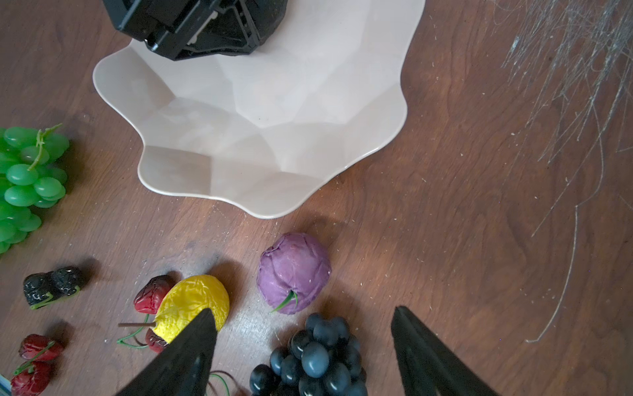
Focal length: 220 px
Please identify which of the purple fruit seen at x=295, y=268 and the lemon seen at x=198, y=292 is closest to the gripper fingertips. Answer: The purple fruit
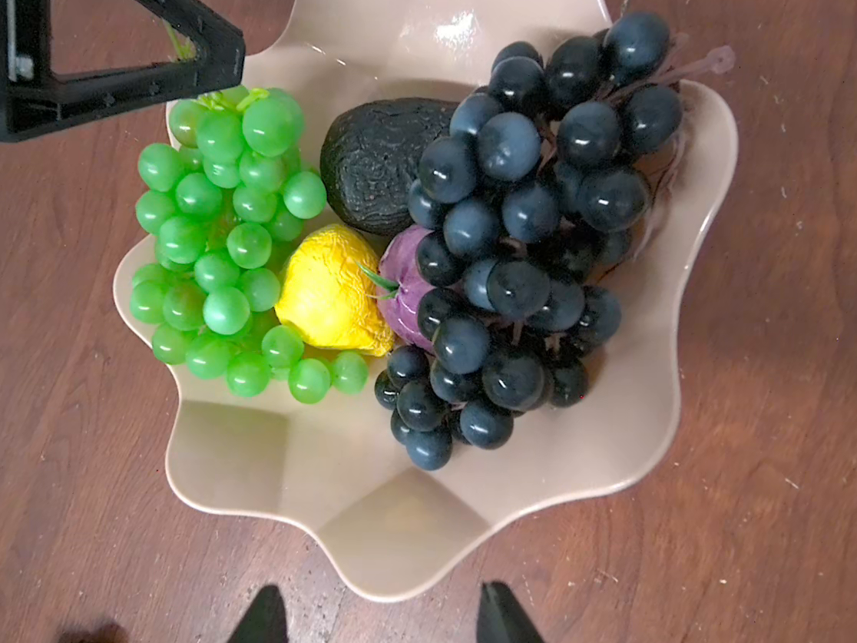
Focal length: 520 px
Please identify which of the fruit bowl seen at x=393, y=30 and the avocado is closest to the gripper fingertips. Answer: The avocado
